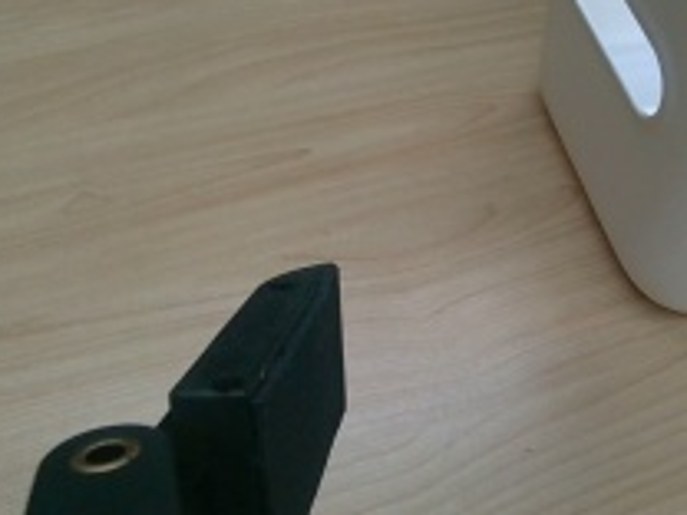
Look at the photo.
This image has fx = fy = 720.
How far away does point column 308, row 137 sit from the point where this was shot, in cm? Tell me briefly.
Maybe 36.3 centimeters.
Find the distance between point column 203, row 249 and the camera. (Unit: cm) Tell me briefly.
Its depth is about 33.0 centimeters.
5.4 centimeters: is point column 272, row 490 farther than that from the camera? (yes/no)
yes
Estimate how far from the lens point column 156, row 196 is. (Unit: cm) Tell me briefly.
Around 34.8 centimeters.
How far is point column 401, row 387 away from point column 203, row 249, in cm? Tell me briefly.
It's about 10.9 centimeters.
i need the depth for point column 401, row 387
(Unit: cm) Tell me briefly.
28.7 centimeters from the camera.
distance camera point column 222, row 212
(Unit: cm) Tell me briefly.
Looks like 34.1 centimeters.
